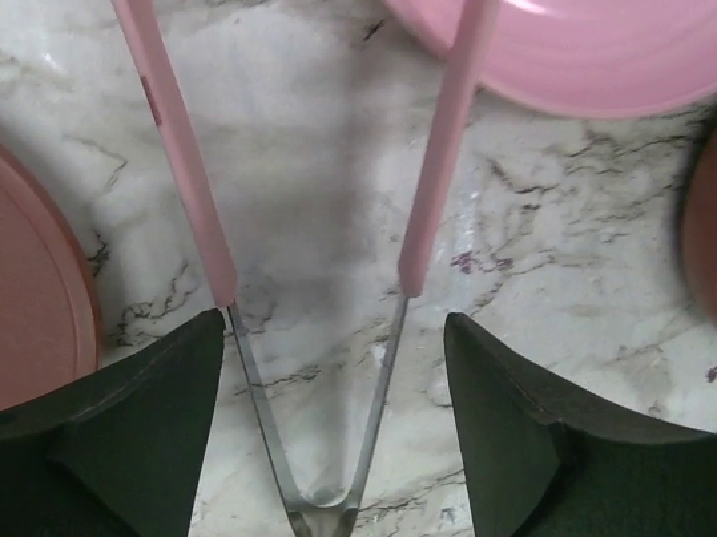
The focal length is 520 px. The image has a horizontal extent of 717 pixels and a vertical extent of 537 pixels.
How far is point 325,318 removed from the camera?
0.609 ft

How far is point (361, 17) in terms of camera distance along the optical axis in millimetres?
155

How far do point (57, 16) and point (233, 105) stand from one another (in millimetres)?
50

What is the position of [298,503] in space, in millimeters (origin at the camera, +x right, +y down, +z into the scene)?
(-24, 94, 210)

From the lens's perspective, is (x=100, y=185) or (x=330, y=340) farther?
(x=330, y=340)

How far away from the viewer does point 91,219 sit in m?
0.15

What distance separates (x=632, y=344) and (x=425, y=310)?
0.339 feet

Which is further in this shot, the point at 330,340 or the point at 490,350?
the point at 330,340

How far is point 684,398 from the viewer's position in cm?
25.0

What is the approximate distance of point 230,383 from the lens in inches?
7.26

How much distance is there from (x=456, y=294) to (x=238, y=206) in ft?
0.28

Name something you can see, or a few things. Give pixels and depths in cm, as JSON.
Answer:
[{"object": "marble table", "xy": [313, 201], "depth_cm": 17.0}]

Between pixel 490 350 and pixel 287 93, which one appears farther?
pixel 287 93

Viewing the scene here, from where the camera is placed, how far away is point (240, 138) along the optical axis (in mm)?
158

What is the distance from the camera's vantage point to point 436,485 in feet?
0.74

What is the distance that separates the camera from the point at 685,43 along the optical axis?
17.2 cm

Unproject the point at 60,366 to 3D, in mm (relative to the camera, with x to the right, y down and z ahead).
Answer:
(-89, 29, 155)

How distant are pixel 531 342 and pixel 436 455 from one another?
62 mm
